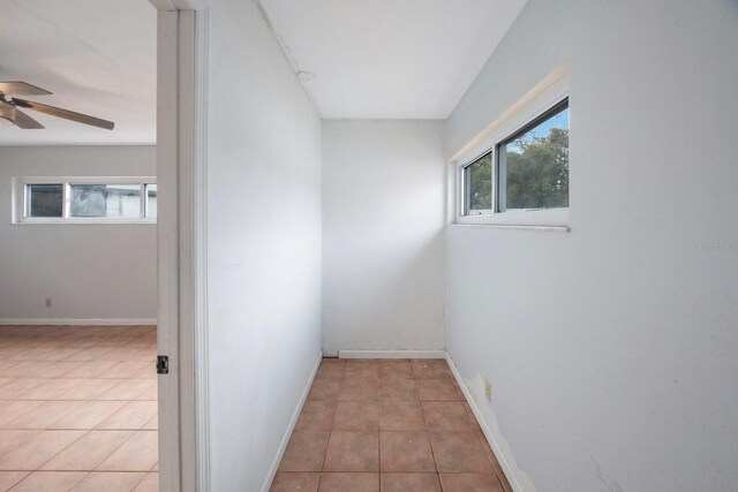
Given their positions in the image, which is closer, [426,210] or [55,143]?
[426,210]

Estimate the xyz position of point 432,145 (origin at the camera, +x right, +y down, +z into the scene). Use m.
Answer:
(0.63, -0.99, 3.30)

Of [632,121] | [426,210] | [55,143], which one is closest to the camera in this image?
[632,121]

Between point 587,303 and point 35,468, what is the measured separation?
283 centimetres

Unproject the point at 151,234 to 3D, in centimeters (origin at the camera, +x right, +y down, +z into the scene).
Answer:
(-291, -15, 448)

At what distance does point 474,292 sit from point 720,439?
172 centimetres

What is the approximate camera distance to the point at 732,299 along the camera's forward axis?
657mm

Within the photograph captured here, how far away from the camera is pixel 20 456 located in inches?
75.4

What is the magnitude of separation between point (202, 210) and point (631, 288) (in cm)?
128

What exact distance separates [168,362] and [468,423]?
196 centimetres

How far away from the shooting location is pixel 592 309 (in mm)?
1083

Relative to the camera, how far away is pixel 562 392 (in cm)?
127

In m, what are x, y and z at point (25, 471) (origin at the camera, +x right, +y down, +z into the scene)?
(-1.85, 1.22, 1.80)

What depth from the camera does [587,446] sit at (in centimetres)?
111

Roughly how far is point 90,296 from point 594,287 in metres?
5.58

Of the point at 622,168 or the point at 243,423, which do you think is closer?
the point at 622,168

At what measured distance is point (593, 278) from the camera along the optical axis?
1076 mm

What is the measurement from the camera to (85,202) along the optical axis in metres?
4.56

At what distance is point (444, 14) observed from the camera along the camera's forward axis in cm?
166

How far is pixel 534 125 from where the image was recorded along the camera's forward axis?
68.8 inches

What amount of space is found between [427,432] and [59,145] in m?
5.56

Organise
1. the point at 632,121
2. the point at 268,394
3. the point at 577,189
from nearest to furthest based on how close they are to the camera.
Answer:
the point at 632,121 < the point at 577,189 < the point at 268,394

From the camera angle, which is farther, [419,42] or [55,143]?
[55,143]
